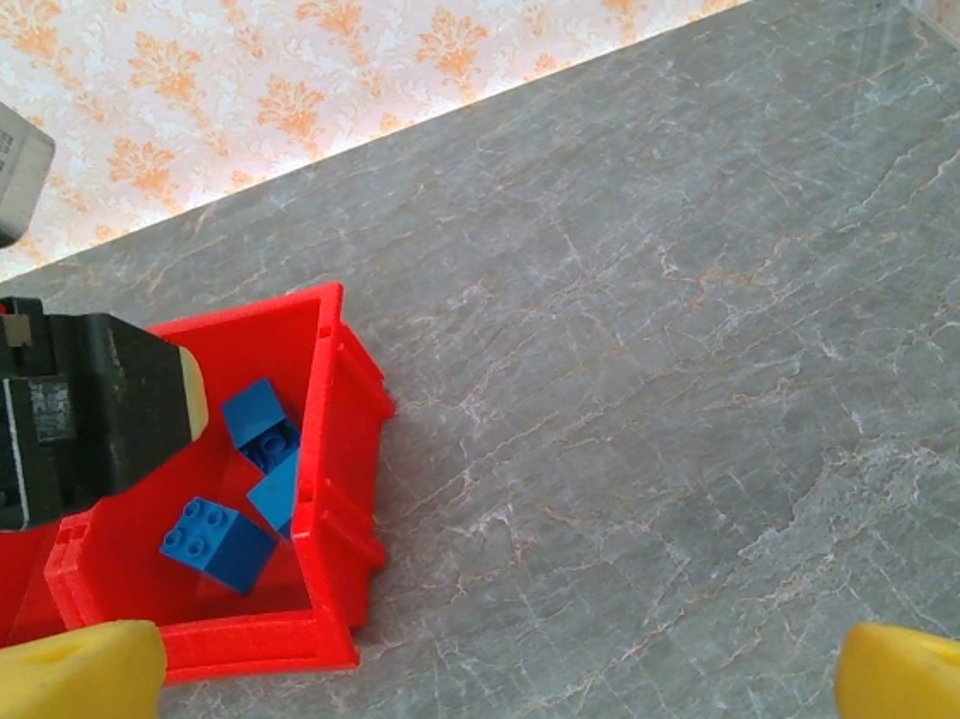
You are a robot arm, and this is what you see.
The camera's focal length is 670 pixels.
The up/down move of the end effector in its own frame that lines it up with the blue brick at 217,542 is 12.8 centimetres down.
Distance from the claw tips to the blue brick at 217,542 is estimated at 26.8 centimetres.
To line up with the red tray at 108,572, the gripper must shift left.
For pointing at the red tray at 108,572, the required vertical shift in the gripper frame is down.
